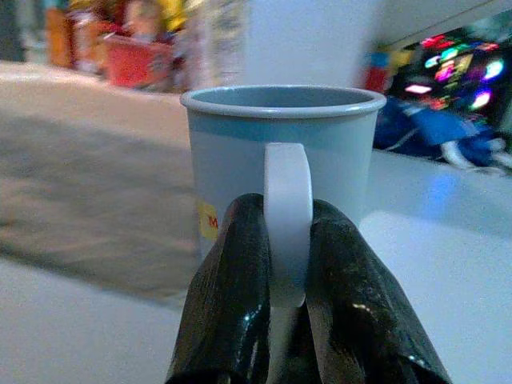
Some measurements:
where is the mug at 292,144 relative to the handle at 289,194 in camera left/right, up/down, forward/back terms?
right 4 millimetres, up 16 millimetres, forward 25 millimetres

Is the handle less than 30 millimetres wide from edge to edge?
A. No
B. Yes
B

